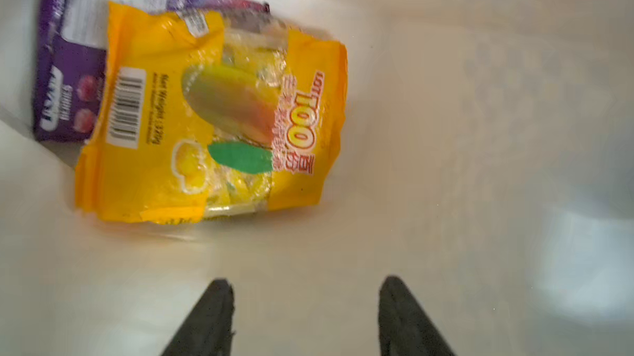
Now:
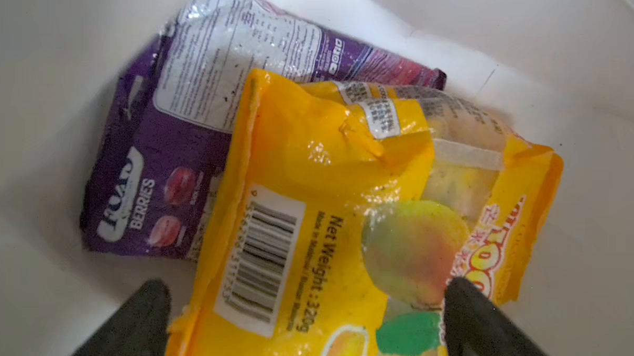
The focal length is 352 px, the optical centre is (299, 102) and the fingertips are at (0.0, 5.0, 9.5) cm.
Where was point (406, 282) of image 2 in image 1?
[230, 121]
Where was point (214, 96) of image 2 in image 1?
[100, 28]
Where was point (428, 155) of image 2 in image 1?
[220, 37]
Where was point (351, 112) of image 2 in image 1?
[174, 21]
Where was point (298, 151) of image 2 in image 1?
[140, 43]
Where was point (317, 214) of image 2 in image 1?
[153, 74]
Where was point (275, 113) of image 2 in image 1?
[127, 26]
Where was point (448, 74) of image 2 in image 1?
[270, 4]
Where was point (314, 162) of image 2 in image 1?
[150, 48]
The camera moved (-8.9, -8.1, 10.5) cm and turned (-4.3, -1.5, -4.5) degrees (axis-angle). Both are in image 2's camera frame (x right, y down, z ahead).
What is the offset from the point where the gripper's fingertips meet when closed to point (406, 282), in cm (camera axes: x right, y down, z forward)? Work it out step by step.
Match in image 1: (230, 121)
Lens distortion: small
Corrected for the turn = (230, 121) rotated by (4.3, 1.5, 4.5) degrees = (239, 89)
Shift in y = 89 − 282 = -193 px
Pixels from centre = 89 − 102 = -13 px
Depth = (focal length × move down − pixels from centre × move ahead) / shift = (352 × (-8.1) − (-13) × 10.5) / (-193) = (-2851.2 − (-136.5)) / (-193) = -2714.7 / (-193) = 14.1 cm
Right of the camera ≈ 4.3 cm
Down from the camera ≈ 6.7 cm
From the fingertips = (right, down, depth) − fingertips = (4.3, 6.7, 14.1) − (0.0, 5.0, 9.5) = (4.3, 1.7, 4.6) cm
Between the fingers? no
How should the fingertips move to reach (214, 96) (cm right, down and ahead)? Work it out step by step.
Match in image 1: (100, 28)
Lens distortion: small
Corrected for the turn = (100, 28) rotated by (4.3, 1.5, 4.5) degrees = (116, -14)
Shift in y = -14 − 96 = -110 px
Pixels from centre = -14 − 102 = -116 px
Depth = (focal length × move down − pixels from centre × move ahead) / shift = (352 × (-8.1) − (-116) × 10.5) / (-110) = (-2851.2 − (-1218)) / (-110) = -1633.2 / (-110) = 14.8 cm
Right of the camera = (x − centre x) × depth / focal length = (214 − 299) × 14.8 / 352 = -3.6 cm
Down from the camera = (y − centre y) × depth / focal length = (96 − 102) × 14.8 / 352 = -0.3 cm
From the fingertips = (right, down, depth) − fingertips = (-3.6, -0.3, 14.8) − (0.0, 5.0, 9.5) = (-3.6, -5.3, 5.3) cm
Between the fingers? no
